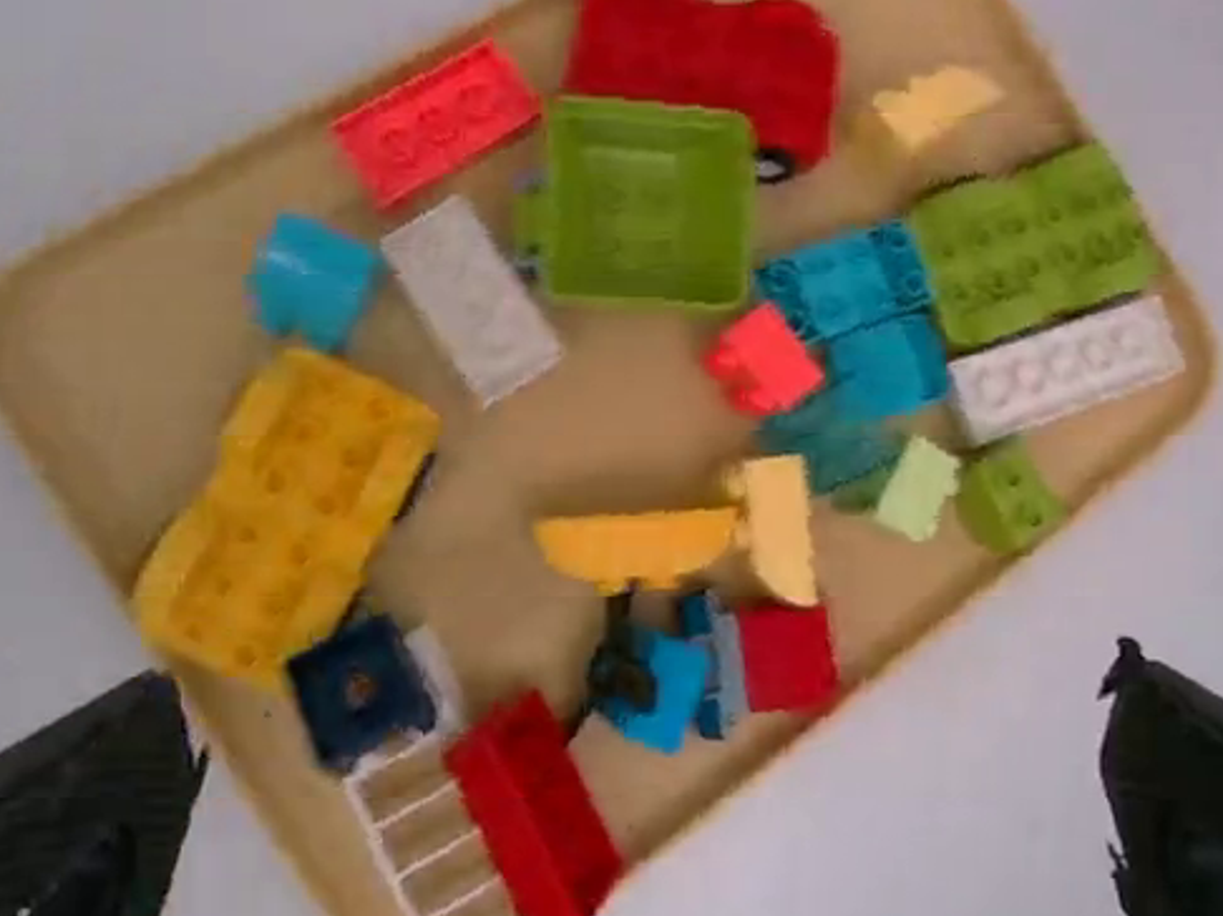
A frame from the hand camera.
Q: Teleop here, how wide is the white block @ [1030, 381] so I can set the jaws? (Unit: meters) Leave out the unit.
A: 0.032
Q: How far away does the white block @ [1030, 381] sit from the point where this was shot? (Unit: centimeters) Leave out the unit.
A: 36.1
